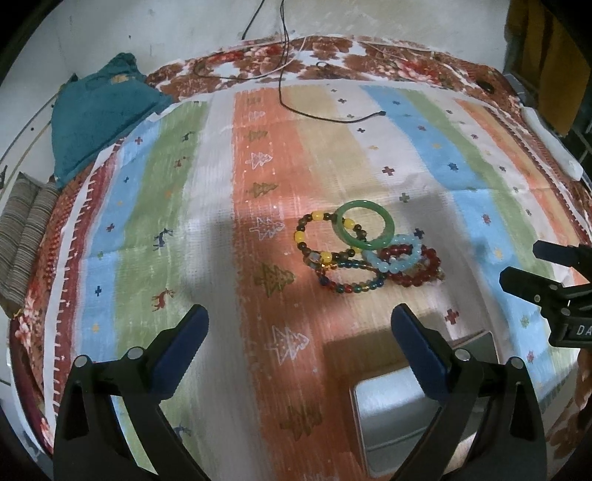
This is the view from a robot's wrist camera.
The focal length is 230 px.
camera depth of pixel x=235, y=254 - 10.0 inches
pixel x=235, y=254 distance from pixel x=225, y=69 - 25.1 inches
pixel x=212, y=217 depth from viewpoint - 10.9 inches
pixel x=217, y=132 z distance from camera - 14.7 inches
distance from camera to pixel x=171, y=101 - 18.2 inches
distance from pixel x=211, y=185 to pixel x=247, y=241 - 4.6 inches
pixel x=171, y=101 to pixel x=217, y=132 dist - 11.2 inches
